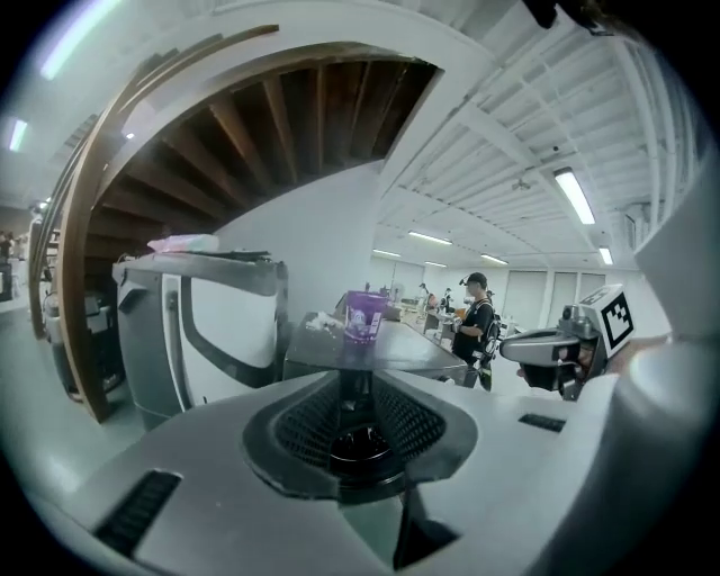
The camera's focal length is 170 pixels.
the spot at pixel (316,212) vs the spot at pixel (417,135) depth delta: 0.5 m
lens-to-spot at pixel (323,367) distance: 0.4 m
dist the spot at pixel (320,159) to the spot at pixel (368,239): 0.9 m
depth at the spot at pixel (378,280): 5.3 m
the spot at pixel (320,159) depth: 1.3 m
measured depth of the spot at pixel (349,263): 1.8 m
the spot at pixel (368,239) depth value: 1.8 m
